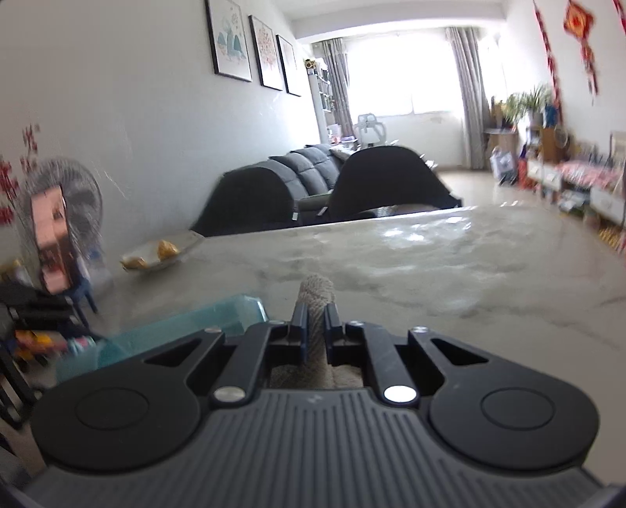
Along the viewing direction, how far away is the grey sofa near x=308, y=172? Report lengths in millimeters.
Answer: 2238 mm.
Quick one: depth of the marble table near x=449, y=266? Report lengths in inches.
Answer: 12.3 in.
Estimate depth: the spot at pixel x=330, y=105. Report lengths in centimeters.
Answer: 436.1 cm.
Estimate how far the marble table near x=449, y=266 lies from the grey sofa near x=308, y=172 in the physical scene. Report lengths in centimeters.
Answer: 202.2 cm.
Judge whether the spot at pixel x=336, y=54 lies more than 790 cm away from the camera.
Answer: No.
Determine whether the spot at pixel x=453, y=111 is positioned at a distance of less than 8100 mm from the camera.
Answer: Yes.
